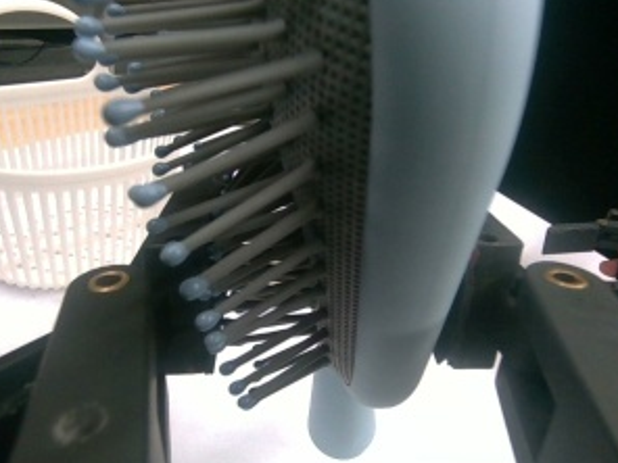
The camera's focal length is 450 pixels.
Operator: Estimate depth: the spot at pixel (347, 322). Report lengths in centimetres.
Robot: ~8.2 cm
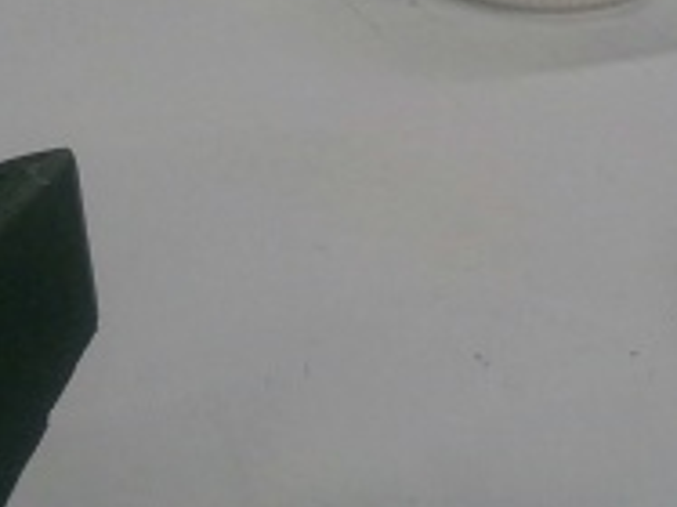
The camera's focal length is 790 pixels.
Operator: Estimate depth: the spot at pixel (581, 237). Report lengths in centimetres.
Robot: ~22.8 cm
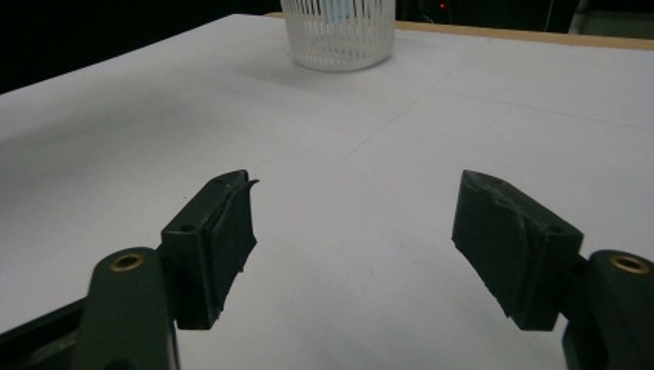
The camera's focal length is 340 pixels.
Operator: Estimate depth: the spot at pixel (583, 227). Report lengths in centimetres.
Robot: ~16.6 cm
